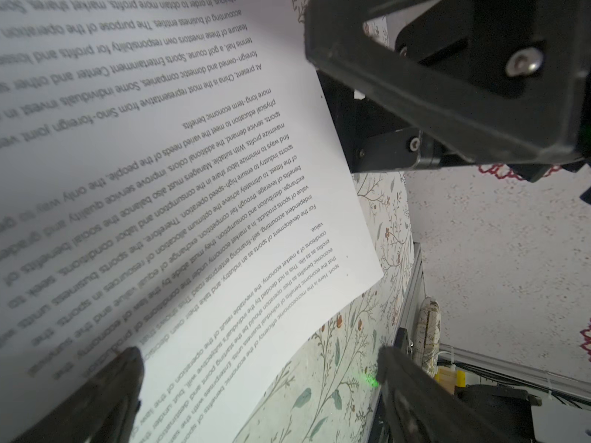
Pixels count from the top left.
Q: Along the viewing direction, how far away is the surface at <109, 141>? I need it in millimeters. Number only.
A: 83
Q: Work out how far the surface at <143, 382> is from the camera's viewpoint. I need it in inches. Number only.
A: 3.7
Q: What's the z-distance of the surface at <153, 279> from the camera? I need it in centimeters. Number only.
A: 9.7
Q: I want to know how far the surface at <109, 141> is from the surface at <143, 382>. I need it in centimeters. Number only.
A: 9.1
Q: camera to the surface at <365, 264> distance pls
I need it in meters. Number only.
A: 0.251
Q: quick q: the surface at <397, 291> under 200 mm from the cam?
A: no
